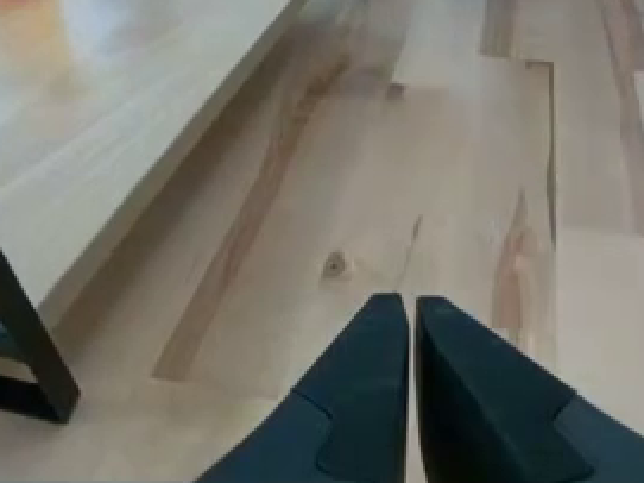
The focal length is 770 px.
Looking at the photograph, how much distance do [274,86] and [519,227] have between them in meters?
0.19

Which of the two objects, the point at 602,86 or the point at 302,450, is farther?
the point at 602,86

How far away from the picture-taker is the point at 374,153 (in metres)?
0.42

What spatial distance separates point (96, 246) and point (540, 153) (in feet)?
0.79

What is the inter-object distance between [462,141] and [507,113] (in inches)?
1.72

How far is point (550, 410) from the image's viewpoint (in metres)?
0.07

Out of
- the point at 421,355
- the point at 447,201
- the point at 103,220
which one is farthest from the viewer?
the point at 447,201

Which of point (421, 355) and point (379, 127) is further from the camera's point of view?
point (379, 127)

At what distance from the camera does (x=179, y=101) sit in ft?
1.22

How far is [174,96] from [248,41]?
0.06 m

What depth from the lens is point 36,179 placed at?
33.0cm

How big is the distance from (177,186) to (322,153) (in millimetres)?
80

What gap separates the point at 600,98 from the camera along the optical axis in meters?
0.46

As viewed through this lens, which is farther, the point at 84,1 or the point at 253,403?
the point at 84,1

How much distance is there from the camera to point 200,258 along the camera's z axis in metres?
0.36

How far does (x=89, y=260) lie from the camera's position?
287mm

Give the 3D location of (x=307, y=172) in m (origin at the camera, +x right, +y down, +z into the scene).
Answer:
(-0.007, -0.037, 0.406)

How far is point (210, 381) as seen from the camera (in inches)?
12.39

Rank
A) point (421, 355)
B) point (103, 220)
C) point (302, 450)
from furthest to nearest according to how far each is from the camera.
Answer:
1. point (103, 220)
2. point (421, 355)
3. point (302, 450)

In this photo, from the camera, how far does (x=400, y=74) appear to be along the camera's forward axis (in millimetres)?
485

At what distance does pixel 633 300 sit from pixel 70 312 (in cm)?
24.5

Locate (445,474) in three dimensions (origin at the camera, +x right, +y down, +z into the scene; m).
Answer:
(0.014, 0.025, 0.086)

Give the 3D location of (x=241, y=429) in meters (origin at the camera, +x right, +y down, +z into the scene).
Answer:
(-0.030, 0.070, 0.293)
